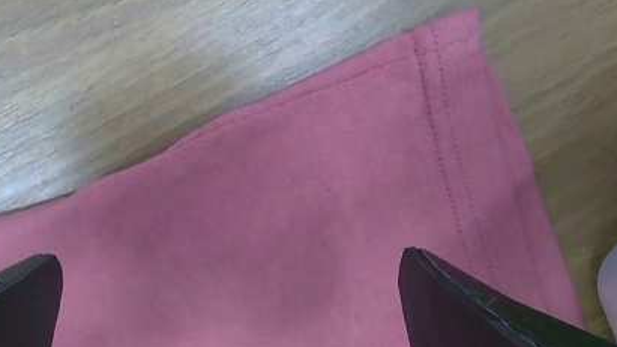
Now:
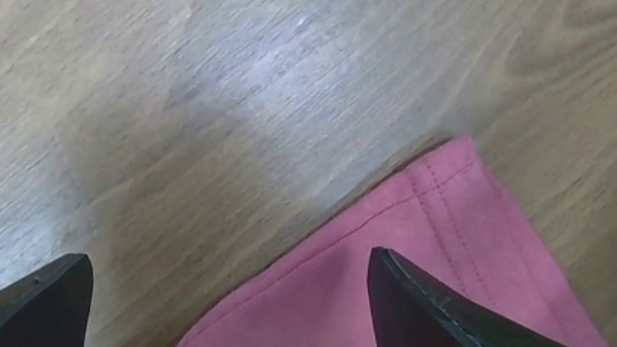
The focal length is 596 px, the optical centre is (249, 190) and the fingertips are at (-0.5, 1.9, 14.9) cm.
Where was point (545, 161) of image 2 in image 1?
[537, 56]
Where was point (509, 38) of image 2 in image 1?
out of view
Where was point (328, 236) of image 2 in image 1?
[329, 77]
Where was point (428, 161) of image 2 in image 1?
[433, 25]
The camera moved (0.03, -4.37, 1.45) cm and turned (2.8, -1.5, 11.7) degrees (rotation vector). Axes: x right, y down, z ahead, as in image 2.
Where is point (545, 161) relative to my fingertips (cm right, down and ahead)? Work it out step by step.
Same point in image 1: (537, 56)
Lens distortion: small
Without the rotation = (537, 56) rotated by (-2.8, 1.5, -11.7) degrees = (522, 28)
Parallax in y = 28 - 161 = -133 px
Pixels from centre = 28 - 190 = -162 px
Depth = (focal length × move down - pixels from centre × move ahead) / parallax = (596 × (-4.37) - (-162) × 1.45) / (-133) = (-2604.52 - (-234.9)) / (-133) = -2369.62 / (-133) = 17.8 cm
Right of the camera = (x - centre x) × depth / focal length = (545 - 249) × 17.8 / 596 = 8.8 cm
Down from the camera = (y - centre y) × depth / focal length = (161 - 190) × 17.8 / 596 = -0.9 cm
Offset = (right, down, depth) - fingertips = (8.8, -0.9, 17.8) - (-0.5, 1.9, 14.9) = (9.3, -2.8, 2.9) cm
Between the fingers? no
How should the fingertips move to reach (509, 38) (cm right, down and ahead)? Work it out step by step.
Same point in image 1: out of view, so can't triangulate
Depth ≈ 17.2 cm
Right of the camera = (x - centre x) × depth / focal length = (509 - 249) × 17.2 / 596 = 7.5 cm
Down from the camera = (y - centre y) × depth / focal length = (38 - 190) × 17.2 / 596 = -4.4 cm
Offset = (right, down, depth) - fingertips = (7.5, -4.4, 17.2) - (-0.5, 1.9, 14.9) = (8.0, -6.3, 2.3) cm
Between the fingers? no
